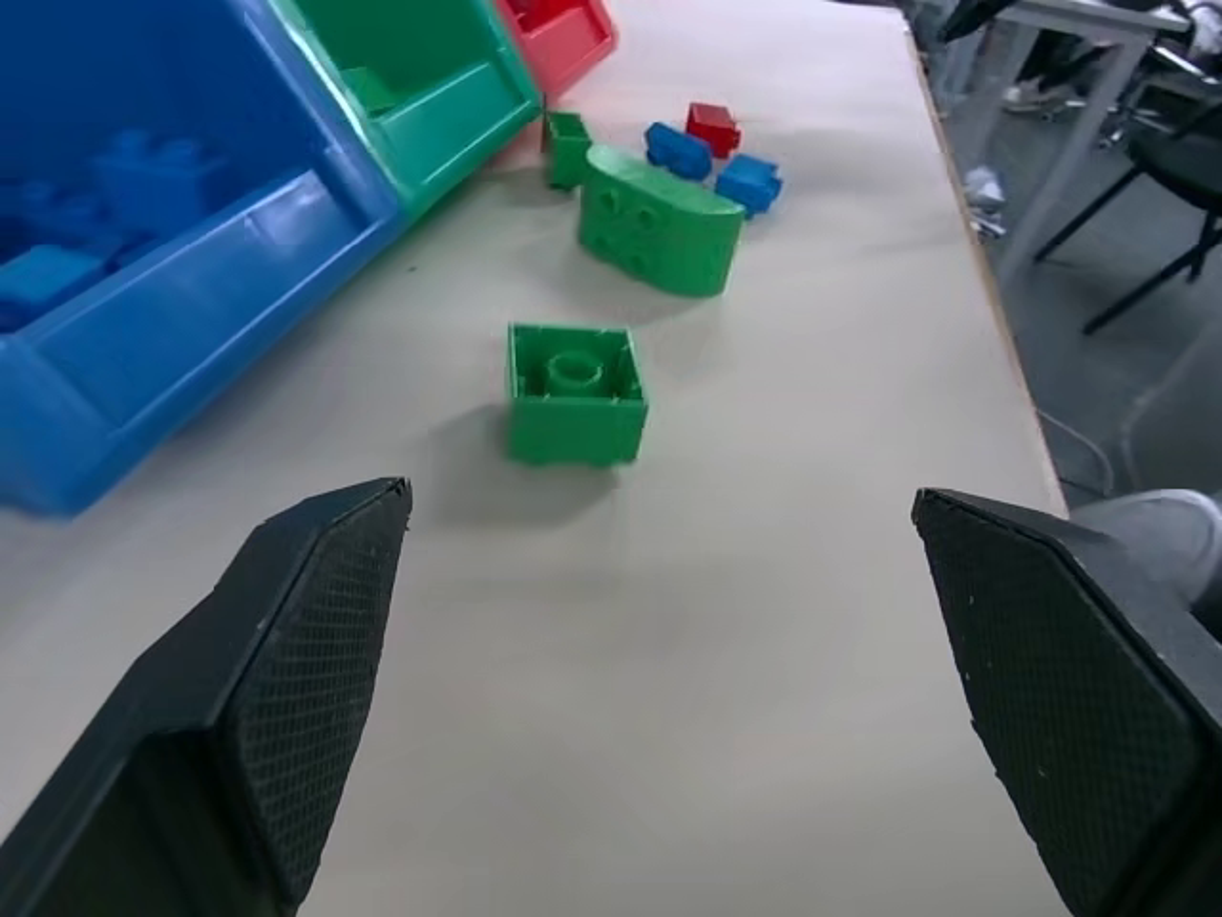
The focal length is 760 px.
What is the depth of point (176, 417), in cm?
14.4
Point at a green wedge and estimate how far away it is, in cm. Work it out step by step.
Location: (661, 216)
Endpoints: (581, 193), (732, 260)
Span in the image = √((732 − 581)² + (260 − 193)²) = 165 px
Physical span ≈ 5.7 cm
Distance = focal length × physical span ÷ span in the image = 760 × 5.7 ÷ 165 = 26.3 cm
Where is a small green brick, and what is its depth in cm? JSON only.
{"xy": [564, 148], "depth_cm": 28.9}
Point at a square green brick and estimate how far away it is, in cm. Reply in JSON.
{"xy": [575, 388], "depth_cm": 17.7}
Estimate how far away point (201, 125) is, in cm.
19.6
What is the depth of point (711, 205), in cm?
24.4
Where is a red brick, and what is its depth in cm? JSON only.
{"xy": [715, 128], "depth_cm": 34.1}
